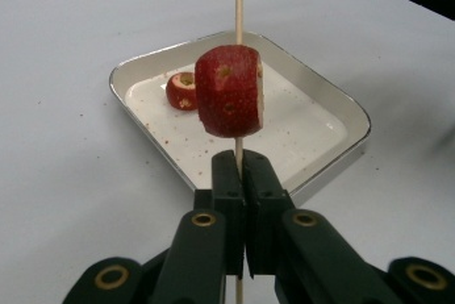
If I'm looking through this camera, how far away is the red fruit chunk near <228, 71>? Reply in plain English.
The z-distance from the camera to the red fruit chunk near <228, 71> is 77 mm.
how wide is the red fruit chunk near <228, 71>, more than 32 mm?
nope
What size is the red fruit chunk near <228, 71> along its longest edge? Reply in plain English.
The longest side of the red fruit chunk near <228, 71> is approximately 26 mm.
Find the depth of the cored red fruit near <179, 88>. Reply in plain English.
The cored red fruit near <179, 88> has a depth from the camera of 197 mm.
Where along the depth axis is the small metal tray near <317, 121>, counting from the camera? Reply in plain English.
In camera coordinates, the small metal tray near <317, 121> has a depth of 222 mm.
